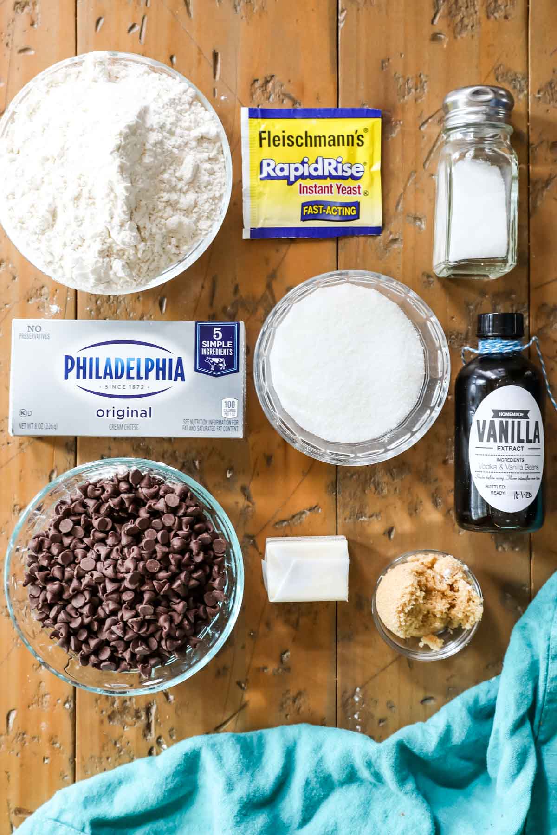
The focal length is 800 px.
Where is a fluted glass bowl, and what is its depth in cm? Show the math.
Position in the image: (425, 396)
Edge pixels: (268, 418), (443, 333)
Apparent size = √((443 − 268)² + (418 − 333)²) = 195 px
True size ≈ 11.2 cm
Distance = focal length × true size ÷ apparent size = 800 × 11.2 ÷ 195 = 45.9 cm
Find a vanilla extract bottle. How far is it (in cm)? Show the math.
Position in the image: (499, 432)
Edge pixels: (499, 313), (499, 530)
Apparent size = 530 − 313 = 217 px
True size ≈ 12.0 cm
Distance = focal length × true size ÷ apparent size = 800 × 12.0 ÷ 217 = 44.2 cm
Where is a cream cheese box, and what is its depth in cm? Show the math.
Position in the image: (127, 379)
Edge pixels: (10, 377), (244, 379)
Apparent size = √((244 − 10)² + (379 − 377)²) = 234 px
True size ≈ 13.3 cm
Distance = focal length × true size ÷ apparent size = 800 × 13.3 ÷ 234 = 45.5 cm
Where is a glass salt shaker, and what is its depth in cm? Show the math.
Position in the image: (477, 186)
Edge pixels: (473, 276), (480, 84)
Apparent size = √((480 − 473)² + (276 − 84)²) = 192 px
True size ≈ 10.8 cm
Distance = focal length × true size ÷ apparent size = 800 × 10.8 ÷ 192 = 45.0 cm
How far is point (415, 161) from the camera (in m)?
0.472
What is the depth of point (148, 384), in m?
0.453
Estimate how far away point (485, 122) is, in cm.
44.8
